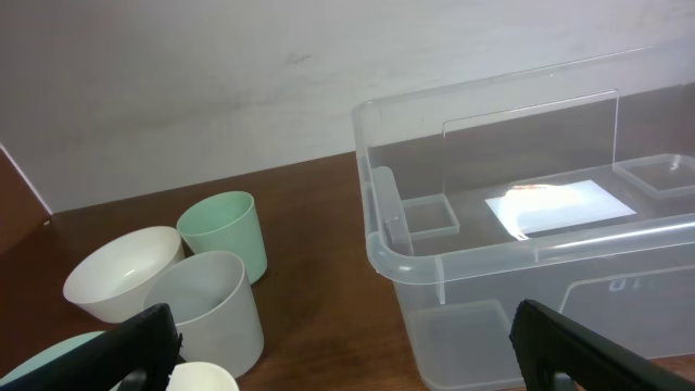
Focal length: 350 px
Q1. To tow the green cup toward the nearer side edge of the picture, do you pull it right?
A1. No

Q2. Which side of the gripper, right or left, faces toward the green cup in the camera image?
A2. Left

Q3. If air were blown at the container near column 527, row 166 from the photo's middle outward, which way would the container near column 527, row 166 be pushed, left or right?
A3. Right

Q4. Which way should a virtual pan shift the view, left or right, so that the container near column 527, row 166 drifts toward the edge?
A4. Left

